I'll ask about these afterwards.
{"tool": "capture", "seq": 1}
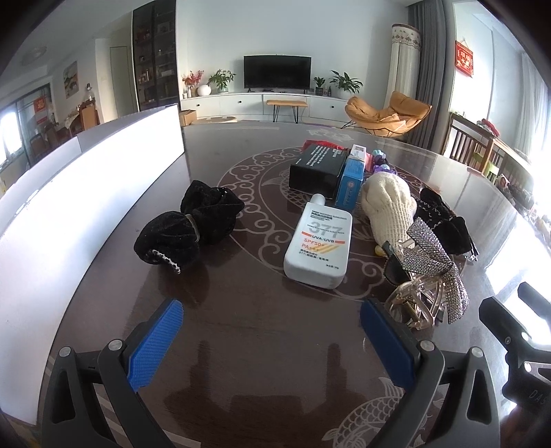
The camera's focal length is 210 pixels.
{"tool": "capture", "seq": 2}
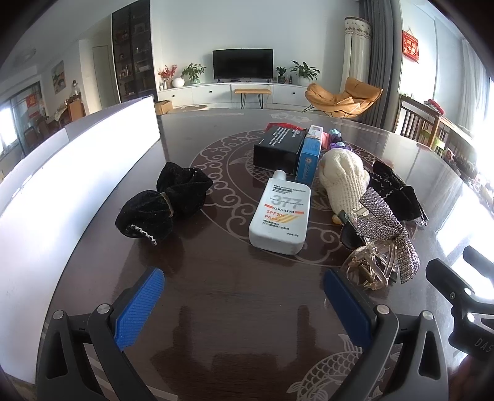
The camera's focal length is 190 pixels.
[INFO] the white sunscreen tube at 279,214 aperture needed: 4.7 centimeters
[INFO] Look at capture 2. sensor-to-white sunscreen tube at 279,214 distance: 16.2 centimeters
